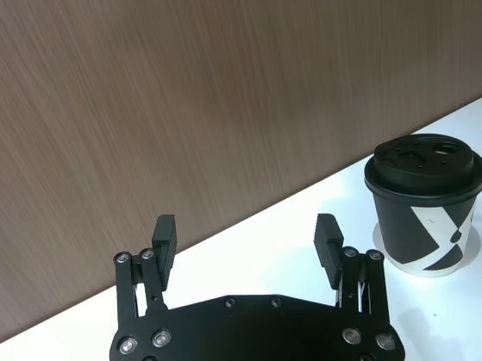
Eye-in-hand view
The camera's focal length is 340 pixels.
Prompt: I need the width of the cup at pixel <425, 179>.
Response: 8.3 centimetres

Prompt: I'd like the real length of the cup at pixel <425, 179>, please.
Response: 12.2 centimetres

